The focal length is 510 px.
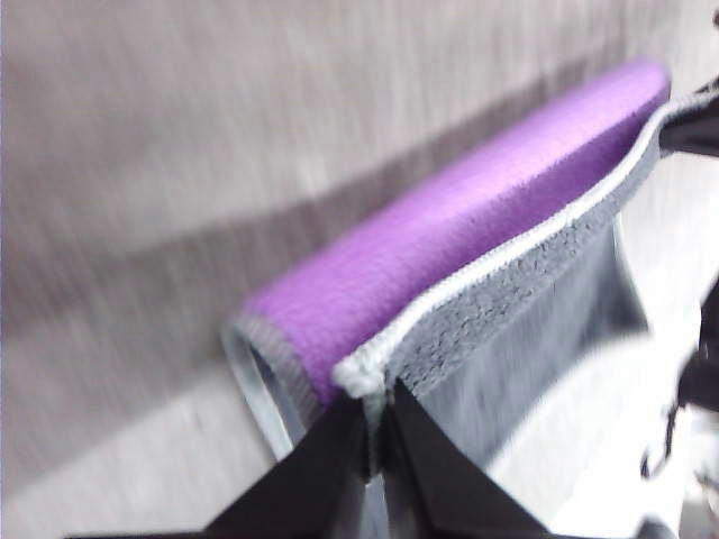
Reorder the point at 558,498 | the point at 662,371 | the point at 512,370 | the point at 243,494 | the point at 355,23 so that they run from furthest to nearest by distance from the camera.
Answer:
the point at 662,371 > the point at 558,498 > the point at 512,370 > the point at 355,23 > the point at 243,494

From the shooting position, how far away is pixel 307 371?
0.116 m

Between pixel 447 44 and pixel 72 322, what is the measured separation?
0.131 m

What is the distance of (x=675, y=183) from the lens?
0.357 m

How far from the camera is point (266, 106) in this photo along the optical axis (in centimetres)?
12.1

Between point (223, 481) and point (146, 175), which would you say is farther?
point (223, 481)

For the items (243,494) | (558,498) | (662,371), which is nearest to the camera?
(243,494)

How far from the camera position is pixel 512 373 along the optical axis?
235 mm

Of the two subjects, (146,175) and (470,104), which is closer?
(146,175)

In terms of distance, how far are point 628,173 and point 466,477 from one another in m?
0.171

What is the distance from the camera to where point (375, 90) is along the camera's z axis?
5.69 inches

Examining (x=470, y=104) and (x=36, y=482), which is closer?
(x=36, y=482)

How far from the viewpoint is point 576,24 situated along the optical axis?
8.46 inches

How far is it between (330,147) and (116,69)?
2.16 inches

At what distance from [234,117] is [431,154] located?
7.2 cm

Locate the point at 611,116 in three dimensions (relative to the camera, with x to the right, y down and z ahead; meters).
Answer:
(0.100, -0.064, 0.215)

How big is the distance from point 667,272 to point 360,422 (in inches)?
14.40

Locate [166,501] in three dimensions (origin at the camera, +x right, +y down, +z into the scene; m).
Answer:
(-0.051, 0.057, 0.125)

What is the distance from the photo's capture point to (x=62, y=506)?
0.108m

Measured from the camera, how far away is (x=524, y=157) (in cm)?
18.4

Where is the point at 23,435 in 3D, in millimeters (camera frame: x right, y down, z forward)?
(-68, 32, 99)

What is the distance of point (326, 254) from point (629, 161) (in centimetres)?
14.1

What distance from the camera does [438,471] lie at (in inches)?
3.21
